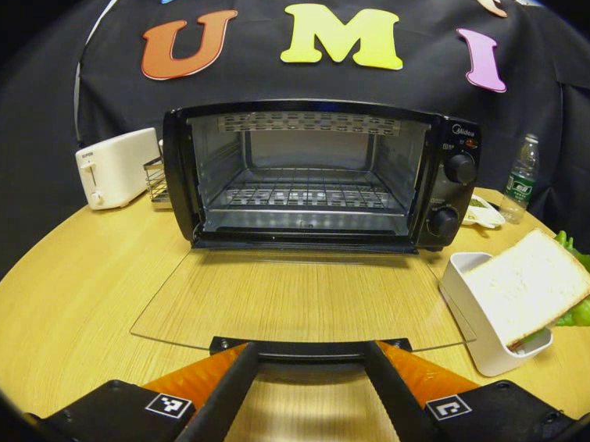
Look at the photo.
<question>So how far away from us is the white container at (485, 322) in this picture? Reply in plain English.</question>
<answer>It's roughly 136 mm from the lens.</answer>
<question>i need the depth for the point at (409, 322)
Reply in plain English.</question>
<answer>193 mm from the camera.</answer>
<question>Who's farther from the camera here, the point at (435, 351) or the point at (338, 404)? Reply in plain English.</question>
<answer>I think the point at (435, 351).</answer>
<question>Tell me whether the point at (371, 294) is closer to the camera than the point at (243, 98). Write 1 for yes and 0 for no.</question>
<answer>1</answer>
